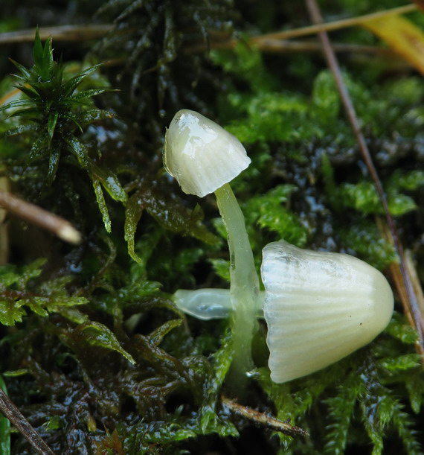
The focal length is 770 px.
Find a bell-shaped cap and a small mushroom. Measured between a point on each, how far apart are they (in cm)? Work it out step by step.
Bell-shaped cap: pixel (318, 308), depth: about 7.5 cm
Small mushroom: pixel (206, 176), depth: about 7.2 cm
Offset in the image plane: about 1.7 cm
Depth offset = 7.5 - 7.2 = 0.3 cm
Distance = sqrt(offset in the image plane^2 + depth offset^2) = sqrt(1.7^2 + 0.3^2) = 1.7 cm
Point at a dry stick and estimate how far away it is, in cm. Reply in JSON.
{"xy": [263, 418], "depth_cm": 7.5}
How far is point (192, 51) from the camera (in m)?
0.096
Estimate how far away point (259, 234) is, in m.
0.087
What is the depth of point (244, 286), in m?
0.079
